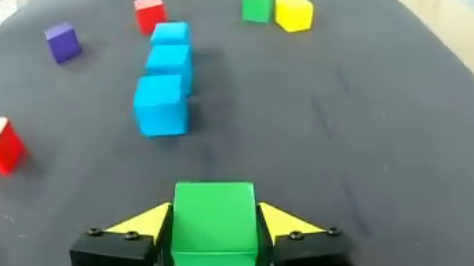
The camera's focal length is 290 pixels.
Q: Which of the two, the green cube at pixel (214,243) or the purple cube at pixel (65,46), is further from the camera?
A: Looks like the purple cube.
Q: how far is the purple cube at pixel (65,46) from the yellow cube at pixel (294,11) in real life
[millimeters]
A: My estimate is 244 millimeters.
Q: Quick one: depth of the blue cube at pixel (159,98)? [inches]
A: Around 7.1 inches.
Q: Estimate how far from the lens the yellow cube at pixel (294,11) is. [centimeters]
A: Maybe 29.0 centimeters.
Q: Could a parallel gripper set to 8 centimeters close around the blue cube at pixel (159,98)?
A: Yes.
